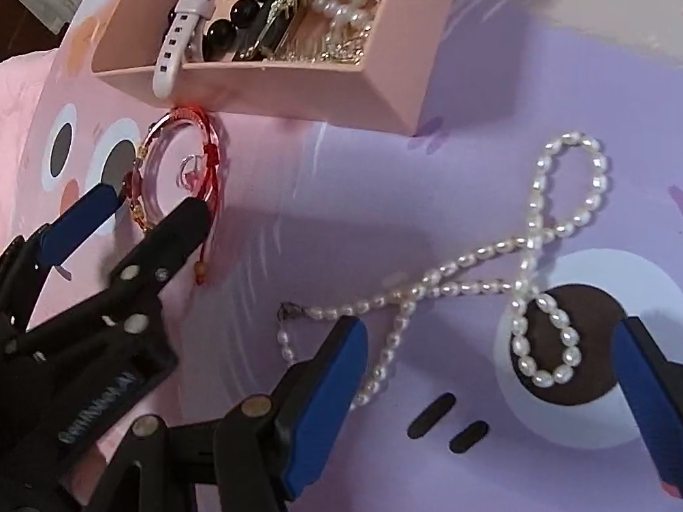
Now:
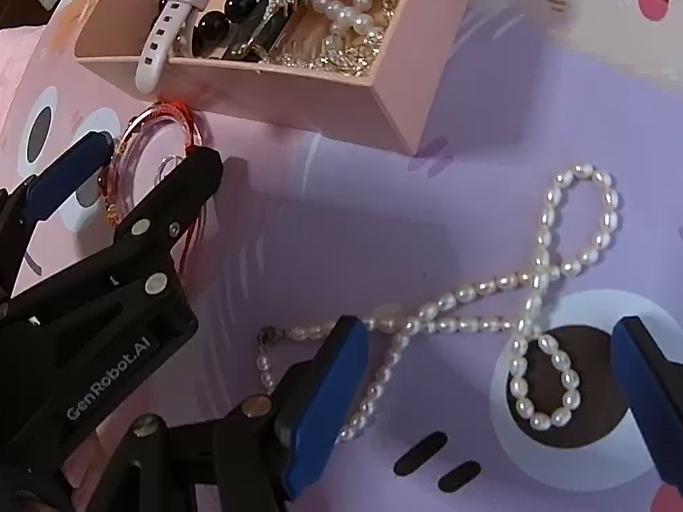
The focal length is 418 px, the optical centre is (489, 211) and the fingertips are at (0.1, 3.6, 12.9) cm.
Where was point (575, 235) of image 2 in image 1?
[567, 199]
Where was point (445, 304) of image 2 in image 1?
[447, 270]
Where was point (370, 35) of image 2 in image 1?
[366, 29]
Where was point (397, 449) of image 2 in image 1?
[409, 412]
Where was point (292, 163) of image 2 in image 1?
[302, 151]
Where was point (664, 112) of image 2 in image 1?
[648, 78]
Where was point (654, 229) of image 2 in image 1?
[644, 188]
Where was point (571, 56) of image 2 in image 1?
[556, 31]
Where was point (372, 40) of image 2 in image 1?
[368, 33]
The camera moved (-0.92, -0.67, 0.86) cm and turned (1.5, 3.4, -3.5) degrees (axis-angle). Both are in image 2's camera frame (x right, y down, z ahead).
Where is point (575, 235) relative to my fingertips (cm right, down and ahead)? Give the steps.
In image 1: (567, 199)
Lens distortion: small
Without the rotation = (567, 199) rotated by (-1.5, -3.4, 3.5) degrees = (542, 214)
Parallax in x = 542 - 575 = -33 px
Pixels from centre = 542 - 489 = 53 px
Depth = (focal length * move right - pixels from centre * move ahead) / parallax = (418 * (-0.92) - 53 * 0.86) / (-33) = (-384.56 - 45.58) / (-33) = -430.14 / (-33) = 13.0 cm
Right of the camera = (x - centre x) * depth / focal length = (575 - 489) * 13.0 / 418 = 2.7 cm
Down from the camera = (y - centre y) * depth / focal length = (235 - 211) * 13.0 / 418 = 0.7 cm
Offset = (right, down, depth) - fingertips = (2.7, 0.7, 13.0) - (0.1, 3.6, 12.9) = (2.6, -2.9, 0.1) cm
If I closed now, would that point be between the fingertips? no
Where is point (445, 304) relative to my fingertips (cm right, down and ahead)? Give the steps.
In image 1: (447, 270)
Lens distortion: small
Without the rotation = (447, 270) rotated by (-1.5, -3.4, 3.5) degrees = (418, 278)
Parallax in x = 418 - 445 = -27 px
Pixels from centre = 418 - 489 = -71 px
Depth = (focal length * move right - pixels from centre * move ahead) / parallax = (418 * (-0.92) - (-71) * 0.86) / (-27) = (-384.56 - (-61.06)) / (-27) = -323.5 / (-27) = 12.0 cm
Right of the camera = (x - centre x) * depth / focal length = (445 - 489) * 12.0 / 418 = -1.3 cm
Down from the camera = (y - centre y) * depth / focal length = (304 - 211) * 12.0 / 418 = 2.7 cm
Offset = (right, down, depth) - fingertips = (-1.3, 2.7, 12.0) - (0.1, 3.6, 12.9) = (-1.4, -0.9, -0.9) cm
If I closed now, would that point be between the fingertips? maybe
